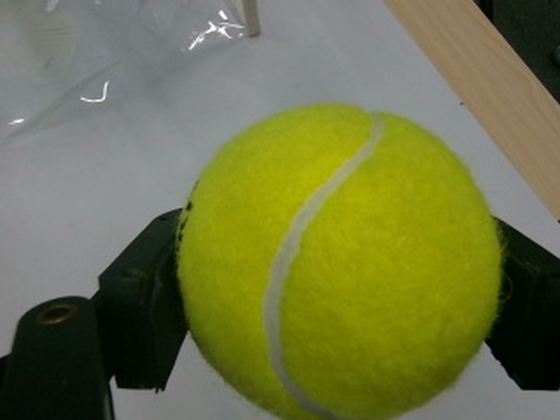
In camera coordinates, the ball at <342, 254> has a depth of 5.6 cm.
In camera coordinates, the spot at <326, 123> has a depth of 6.7 cm.
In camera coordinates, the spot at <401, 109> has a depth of 29.6 cm.
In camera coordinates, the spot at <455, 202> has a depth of 6.3 cm.
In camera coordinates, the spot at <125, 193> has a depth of 26.3 cm.
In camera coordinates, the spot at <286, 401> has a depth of 6.4 cm.
